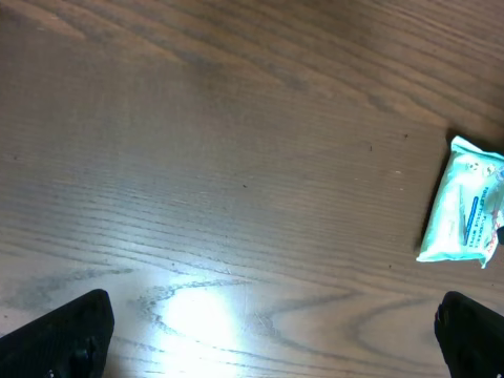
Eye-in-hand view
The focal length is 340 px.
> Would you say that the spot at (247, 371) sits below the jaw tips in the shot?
Yes.
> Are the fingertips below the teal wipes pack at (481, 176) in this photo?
Yes.
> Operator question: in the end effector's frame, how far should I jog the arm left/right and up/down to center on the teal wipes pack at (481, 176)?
0.211 m right, 0.066 m down.
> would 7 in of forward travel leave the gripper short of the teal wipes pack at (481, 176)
Yes.
